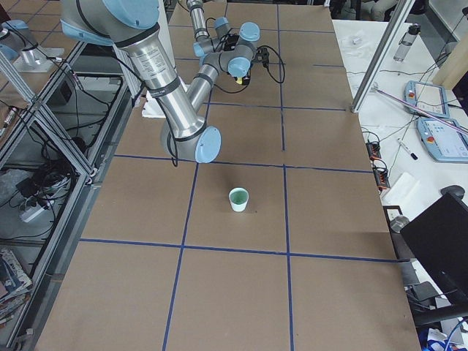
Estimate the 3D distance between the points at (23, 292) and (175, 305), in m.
1.224
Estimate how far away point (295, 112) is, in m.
1.444
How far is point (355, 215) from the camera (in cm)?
109.7
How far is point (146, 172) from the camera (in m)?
1.223
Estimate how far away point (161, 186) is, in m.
1.174
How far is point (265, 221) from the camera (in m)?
1.082
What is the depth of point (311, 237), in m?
1.044
